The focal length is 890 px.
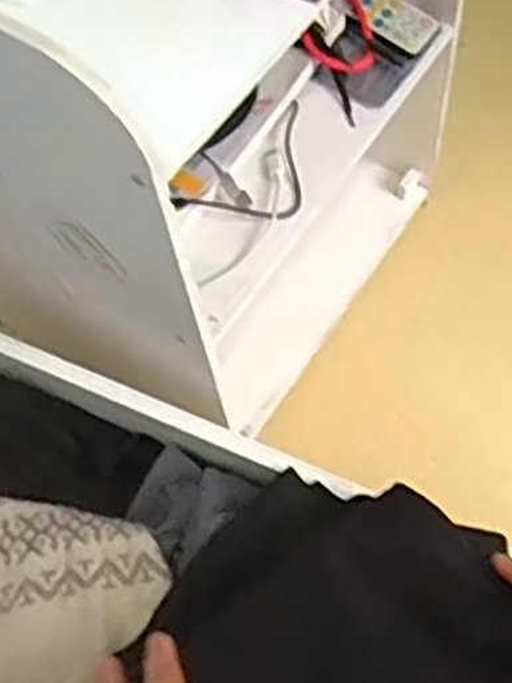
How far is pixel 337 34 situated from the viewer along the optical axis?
2.226 feet

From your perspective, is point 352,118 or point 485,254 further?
point 485,254

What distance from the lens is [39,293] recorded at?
2.362ft

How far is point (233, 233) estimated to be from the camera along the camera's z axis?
2.022ft

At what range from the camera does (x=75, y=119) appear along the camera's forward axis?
420 mm

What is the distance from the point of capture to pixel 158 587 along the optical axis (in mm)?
592

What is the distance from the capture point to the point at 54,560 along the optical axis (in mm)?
604

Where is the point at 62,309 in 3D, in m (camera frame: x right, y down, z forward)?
(-0.149, -0.025, 0.716)

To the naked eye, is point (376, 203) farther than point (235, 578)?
Yes

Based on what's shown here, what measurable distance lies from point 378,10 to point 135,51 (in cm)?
27.8

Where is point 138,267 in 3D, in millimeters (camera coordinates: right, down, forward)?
(-68, -43, 536)

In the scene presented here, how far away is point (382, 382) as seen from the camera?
0.830m

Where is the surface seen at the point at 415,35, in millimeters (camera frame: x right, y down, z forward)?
(124, -237, 681)

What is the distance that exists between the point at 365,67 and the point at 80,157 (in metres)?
0.293

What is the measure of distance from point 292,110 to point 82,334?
0.813 ft

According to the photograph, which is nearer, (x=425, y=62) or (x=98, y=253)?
(x=98, y=253)

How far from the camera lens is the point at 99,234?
52.8 centimetres

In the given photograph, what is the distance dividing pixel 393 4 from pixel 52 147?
345mm

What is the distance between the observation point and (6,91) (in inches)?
17.42

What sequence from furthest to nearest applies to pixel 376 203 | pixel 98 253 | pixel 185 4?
pixel 376 203 > pixel 98 253 > pixel 185 4

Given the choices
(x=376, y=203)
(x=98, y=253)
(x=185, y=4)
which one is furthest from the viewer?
(x=376, y=203)

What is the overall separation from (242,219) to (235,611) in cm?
26.0

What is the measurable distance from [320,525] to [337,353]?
267 millimetres
